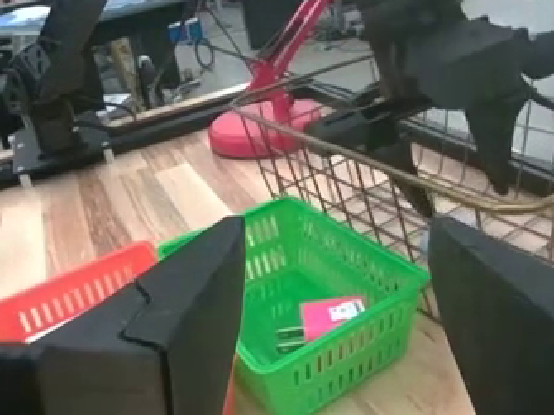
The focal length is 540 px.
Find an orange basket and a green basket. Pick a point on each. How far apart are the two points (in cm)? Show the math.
Orange basket: at (27, 314), depth ≈ 33.8 cm
Green basket: at (313, 262), depth ≈ 39.5 cm
Gap across the image ≈ 18.5 cm
Depth gap = 39.5 - 33.8 = 5.7 cm
Distance = sqrt(gap across the image^2 + depth gap^2) = sqrt(18.5^2 + 5.7^2) = 19.4 cm
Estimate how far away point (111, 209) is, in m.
0.576
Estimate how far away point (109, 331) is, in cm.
6.1
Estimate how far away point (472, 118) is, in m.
0.382
